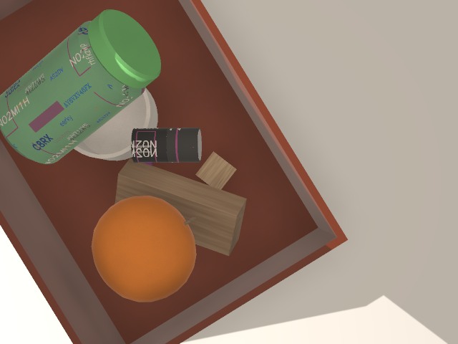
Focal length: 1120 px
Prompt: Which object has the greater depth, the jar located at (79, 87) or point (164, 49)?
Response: It would be point (164, 49).

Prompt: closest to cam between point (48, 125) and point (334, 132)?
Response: Point (48, 125) is nearer the lens.

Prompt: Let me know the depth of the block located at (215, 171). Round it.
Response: It's 92 cm away.

